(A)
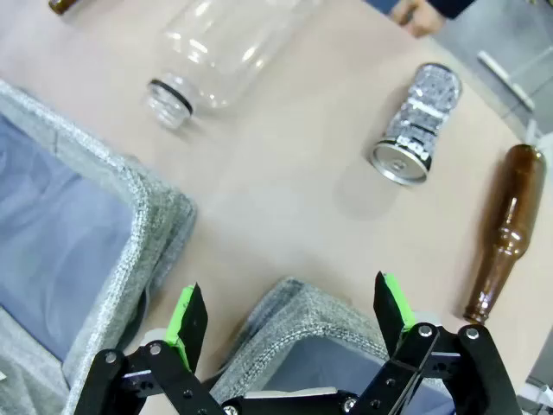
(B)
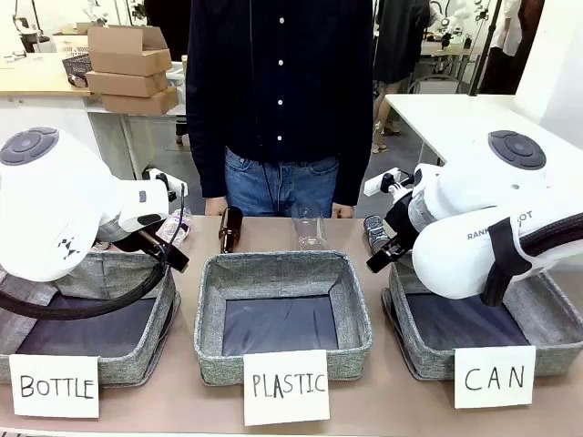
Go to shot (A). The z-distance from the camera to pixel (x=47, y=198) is 22.3 cm.
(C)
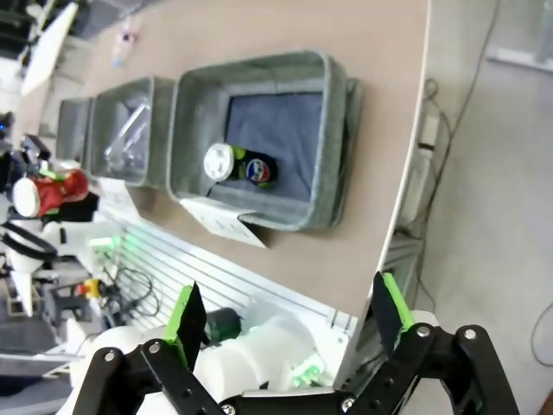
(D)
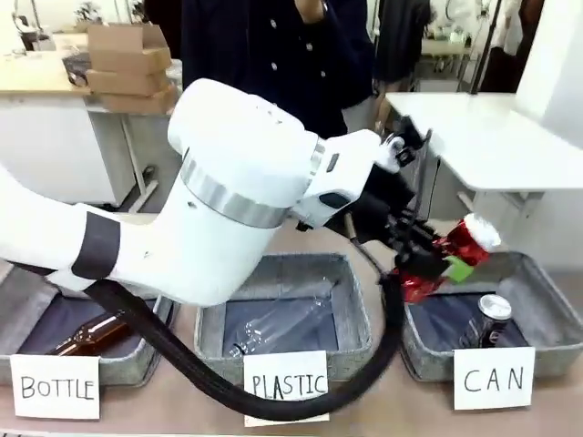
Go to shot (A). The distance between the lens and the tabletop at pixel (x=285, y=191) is 25.5 cm.
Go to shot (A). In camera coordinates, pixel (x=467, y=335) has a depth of 8.6 cm.
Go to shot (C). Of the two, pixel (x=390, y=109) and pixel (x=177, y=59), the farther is pixel (x=177, y=59).
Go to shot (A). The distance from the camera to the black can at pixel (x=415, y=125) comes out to 22.9 cm.
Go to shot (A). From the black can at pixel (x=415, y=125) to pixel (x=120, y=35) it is 28.6 cm.
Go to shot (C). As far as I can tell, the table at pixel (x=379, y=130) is 40.8 cm from the camera.
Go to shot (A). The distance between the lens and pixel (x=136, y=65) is 25.0 cm.
